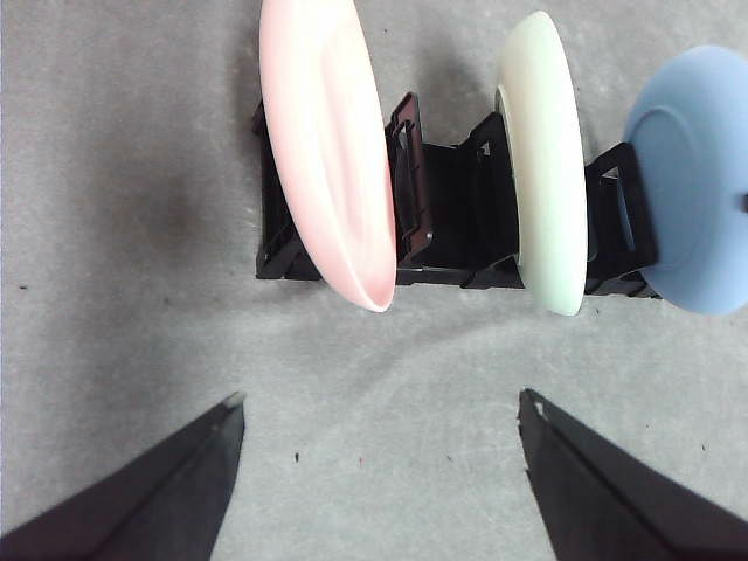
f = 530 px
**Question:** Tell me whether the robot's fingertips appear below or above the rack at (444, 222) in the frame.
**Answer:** below

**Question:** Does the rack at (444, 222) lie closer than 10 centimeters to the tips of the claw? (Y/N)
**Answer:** N

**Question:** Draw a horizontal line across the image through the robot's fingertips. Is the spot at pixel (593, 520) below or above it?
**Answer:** below

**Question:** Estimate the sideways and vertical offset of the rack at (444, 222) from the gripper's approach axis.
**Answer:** 4.7 centimeters to the right; 3.0 centimeters down

